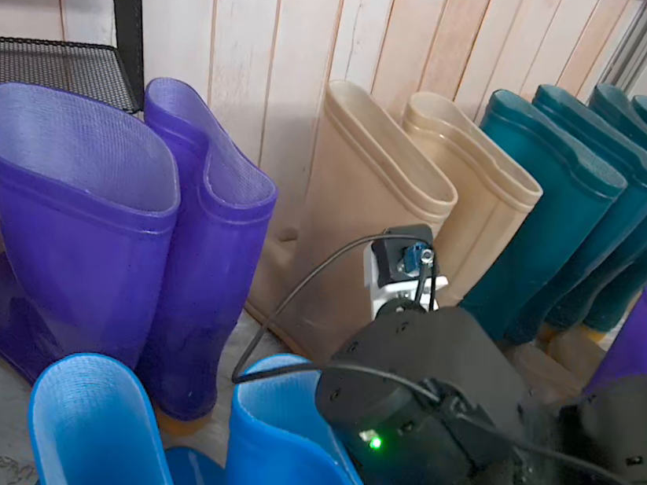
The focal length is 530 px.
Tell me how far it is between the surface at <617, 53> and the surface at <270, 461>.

Close to 816 mm.

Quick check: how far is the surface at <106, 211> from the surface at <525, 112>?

Roughly 396 mm in a straight line.

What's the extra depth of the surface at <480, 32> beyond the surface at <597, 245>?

Just about 154 mm.

